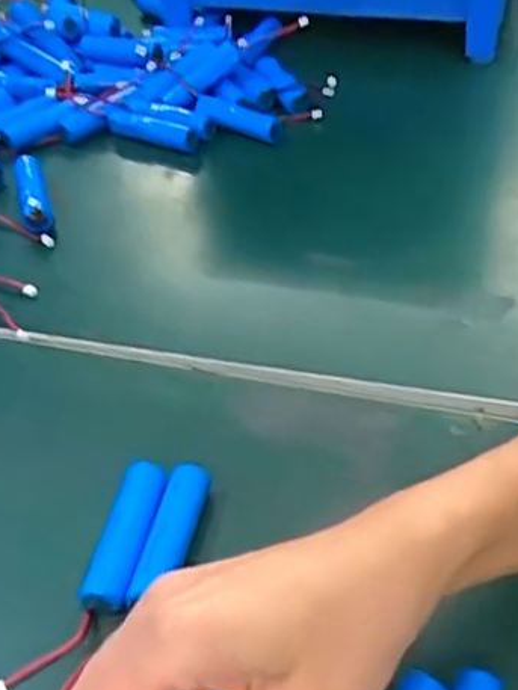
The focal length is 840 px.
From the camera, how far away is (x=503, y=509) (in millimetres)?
290

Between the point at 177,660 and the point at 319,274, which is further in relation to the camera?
the point at 319,274

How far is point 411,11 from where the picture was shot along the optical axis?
2.146 ft

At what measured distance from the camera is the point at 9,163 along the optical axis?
618mm

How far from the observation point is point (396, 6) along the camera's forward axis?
65.7 centimetres

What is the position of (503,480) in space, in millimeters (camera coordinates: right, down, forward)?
(89, 50, 299)

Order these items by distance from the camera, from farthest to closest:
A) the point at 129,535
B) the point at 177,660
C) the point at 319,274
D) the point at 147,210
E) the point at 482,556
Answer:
the point at 147,210 → the point at 319,274 → the point at 129,535 → the point at 482,556 → the point at 177,660

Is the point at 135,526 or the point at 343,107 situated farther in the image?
the point at 343,107

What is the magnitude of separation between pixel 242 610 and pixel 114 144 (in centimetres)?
43.8

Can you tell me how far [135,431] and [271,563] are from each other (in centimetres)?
16.5

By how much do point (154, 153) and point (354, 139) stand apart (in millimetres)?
141

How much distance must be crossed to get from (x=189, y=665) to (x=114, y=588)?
11.3 cm

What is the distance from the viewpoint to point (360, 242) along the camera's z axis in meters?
0.523

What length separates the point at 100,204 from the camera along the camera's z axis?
0.585m

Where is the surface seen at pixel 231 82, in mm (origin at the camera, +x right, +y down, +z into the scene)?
(-19, -195, 639)

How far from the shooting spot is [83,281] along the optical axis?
53.4cm

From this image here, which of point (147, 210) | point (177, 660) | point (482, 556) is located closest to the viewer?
point (177, 660)

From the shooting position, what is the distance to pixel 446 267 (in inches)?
19.39

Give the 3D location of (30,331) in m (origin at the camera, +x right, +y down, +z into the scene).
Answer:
(-0.127, -0.007, 0.499)

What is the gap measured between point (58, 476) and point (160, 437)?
0.167 feet

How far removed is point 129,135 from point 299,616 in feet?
1.449

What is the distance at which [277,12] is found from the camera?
2.303 ft
